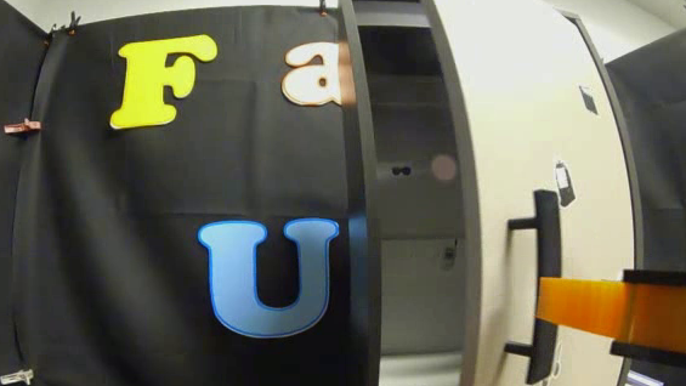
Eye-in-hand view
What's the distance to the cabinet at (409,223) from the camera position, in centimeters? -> 71.6 centimeters
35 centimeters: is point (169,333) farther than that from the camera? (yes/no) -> Yes
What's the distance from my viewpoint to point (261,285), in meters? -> 0.826 meters
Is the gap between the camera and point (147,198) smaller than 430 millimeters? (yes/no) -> No
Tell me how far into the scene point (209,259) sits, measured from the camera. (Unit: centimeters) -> 82.3 centimeters
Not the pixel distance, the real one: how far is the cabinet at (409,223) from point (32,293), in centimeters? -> 88.8 centimeters
